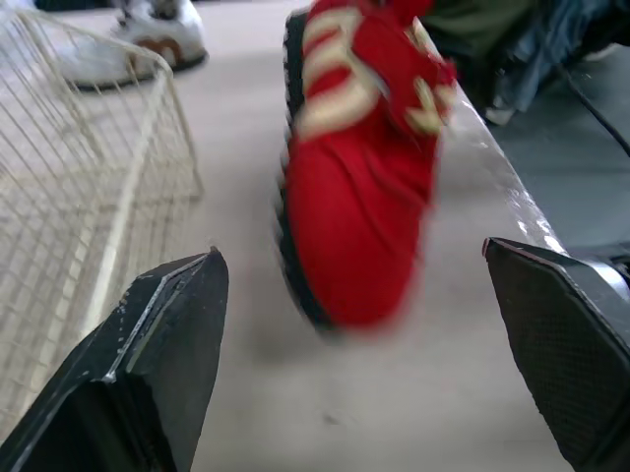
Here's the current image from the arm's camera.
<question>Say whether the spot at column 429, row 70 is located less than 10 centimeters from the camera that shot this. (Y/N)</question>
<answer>N.</answer>
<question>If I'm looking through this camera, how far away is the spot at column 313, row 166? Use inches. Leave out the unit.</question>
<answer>5.2</answer>
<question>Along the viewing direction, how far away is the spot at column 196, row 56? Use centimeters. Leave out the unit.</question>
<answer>43.6</answer>
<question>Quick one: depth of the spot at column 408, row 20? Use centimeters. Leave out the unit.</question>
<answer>15.2</answer>
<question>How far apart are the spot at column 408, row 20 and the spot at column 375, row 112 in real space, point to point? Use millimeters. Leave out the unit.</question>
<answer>45</answer>
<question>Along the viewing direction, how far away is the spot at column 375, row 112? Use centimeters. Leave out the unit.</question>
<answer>14.0</answer>
